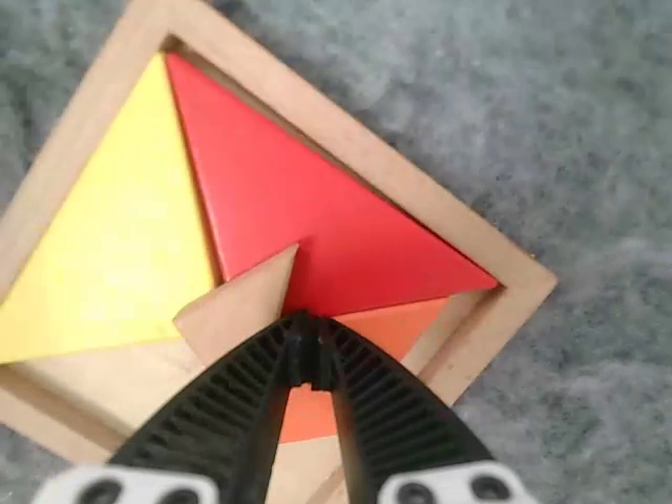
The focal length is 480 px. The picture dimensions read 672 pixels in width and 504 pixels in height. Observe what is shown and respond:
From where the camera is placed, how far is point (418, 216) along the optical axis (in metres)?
0.118

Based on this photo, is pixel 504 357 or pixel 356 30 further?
pixel 504 357

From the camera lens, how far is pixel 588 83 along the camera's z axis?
119 mm

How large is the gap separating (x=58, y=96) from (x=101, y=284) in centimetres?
4.8

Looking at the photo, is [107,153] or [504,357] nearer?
[107,153]

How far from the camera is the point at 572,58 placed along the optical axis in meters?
0.117

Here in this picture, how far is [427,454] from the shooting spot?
0.082 meters

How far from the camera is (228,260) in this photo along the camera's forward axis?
119mm

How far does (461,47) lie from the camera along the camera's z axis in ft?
0.383

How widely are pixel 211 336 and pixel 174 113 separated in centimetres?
5.5

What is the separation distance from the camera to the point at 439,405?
9.3cm

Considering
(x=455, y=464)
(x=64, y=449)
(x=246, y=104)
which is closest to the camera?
(x=455, y=464)

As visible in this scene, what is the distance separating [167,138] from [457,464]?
0.092 m

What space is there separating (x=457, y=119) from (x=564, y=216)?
3.9cm

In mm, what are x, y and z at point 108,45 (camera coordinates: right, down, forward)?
(-51, -46, 110)

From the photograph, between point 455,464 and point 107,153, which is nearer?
point 455,464

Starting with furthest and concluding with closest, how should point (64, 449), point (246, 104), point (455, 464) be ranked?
point (64, 449)
point (246, 104)
point (455, 464)

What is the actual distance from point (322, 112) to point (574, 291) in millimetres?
84

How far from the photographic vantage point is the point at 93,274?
0.396ft

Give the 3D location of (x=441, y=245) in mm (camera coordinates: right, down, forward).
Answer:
(27, 0, 118)

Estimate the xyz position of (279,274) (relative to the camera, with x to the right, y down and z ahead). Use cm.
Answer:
(-1.3, 0.7, 11.7)

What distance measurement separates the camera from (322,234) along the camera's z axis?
118mm

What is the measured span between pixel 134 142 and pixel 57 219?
1.11 inches
